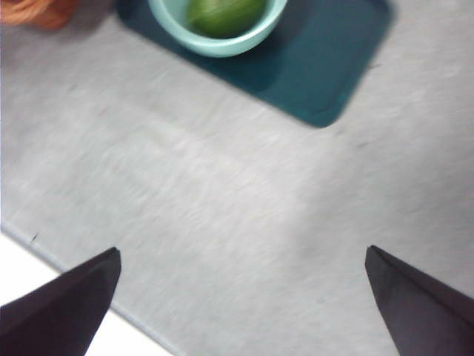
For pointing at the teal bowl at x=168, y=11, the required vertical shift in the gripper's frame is up.
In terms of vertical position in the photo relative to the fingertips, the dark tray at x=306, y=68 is further up.
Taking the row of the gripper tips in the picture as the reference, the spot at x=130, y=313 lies below it.
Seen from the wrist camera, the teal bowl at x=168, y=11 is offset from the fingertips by 7.0 centimetres left.
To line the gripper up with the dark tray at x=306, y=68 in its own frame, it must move 5.2 centimetres up.
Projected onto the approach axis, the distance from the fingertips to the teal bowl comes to 24.3 centimetres.
